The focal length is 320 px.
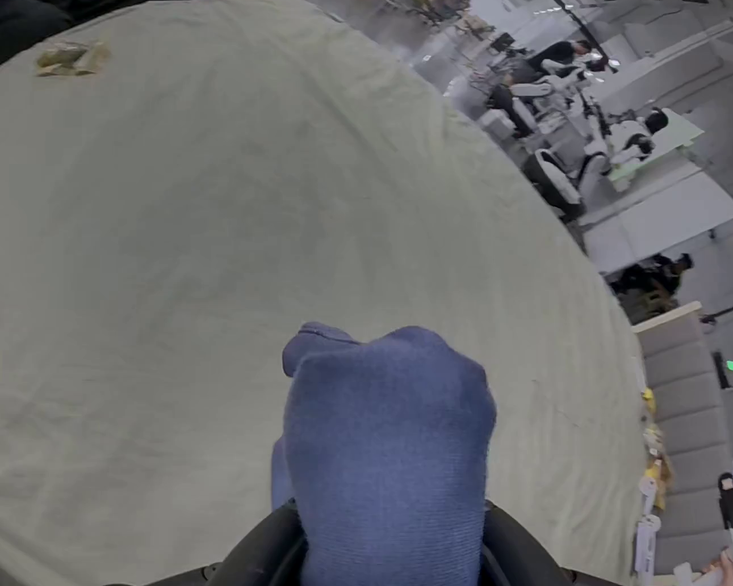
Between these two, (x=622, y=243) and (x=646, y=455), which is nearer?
(x=646, y=455)

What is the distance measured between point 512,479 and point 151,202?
1.589ft

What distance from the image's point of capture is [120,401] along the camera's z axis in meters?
0.16

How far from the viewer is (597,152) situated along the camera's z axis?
2203 millimetres

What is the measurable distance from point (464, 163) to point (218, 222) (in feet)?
1.79

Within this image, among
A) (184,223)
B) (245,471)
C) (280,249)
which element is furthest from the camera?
(280,249)

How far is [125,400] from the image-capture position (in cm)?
16.5

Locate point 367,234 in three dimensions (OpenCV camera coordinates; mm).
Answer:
(0, -66, 361)

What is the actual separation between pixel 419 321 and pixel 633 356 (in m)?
1.23

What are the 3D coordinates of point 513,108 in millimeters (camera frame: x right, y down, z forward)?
(1572, -2156, 3061)

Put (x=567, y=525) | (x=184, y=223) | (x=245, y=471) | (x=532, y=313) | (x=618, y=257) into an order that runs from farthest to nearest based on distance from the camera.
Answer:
(x=618, y=257) > (x=532, y=313) > (x=567, y=525) > (x=184, y=223) > (x=245, y=471)

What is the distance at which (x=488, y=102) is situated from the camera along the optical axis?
10.345 ft

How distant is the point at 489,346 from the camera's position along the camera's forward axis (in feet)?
1.32

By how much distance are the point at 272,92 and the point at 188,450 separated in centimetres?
43.7

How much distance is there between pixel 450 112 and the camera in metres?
0.78

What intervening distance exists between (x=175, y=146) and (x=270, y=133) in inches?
4.60

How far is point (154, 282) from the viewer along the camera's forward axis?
0.692 ft

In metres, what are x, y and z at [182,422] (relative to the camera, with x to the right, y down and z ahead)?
(-0.124, 0.080, 0.181)

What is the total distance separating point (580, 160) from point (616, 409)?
286.2 centimetres

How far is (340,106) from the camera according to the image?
46.4 centimetres

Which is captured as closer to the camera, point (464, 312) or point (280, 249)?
point (280, 249)

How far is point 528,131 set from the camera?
3.23 metres

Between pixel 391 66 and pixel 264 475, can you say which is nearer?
pixel 264 475
